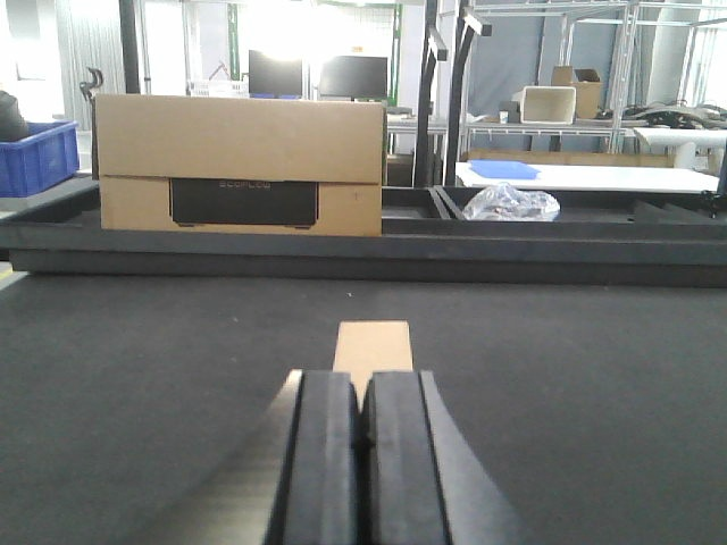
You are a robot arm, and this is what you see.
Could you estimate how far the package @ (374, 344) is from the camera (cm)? about 42.0 centimeters
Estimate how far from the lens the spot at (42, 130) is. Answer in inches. about 72.8 inches
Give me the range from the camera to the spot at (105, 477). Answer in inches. about 19.3 inches
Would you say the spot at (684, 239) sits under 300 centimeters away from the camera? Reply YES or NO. YES
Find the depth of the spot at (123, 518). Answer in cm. about 44.6 centimeters
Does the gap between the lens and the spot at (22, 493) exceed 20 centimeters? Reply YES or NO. YES
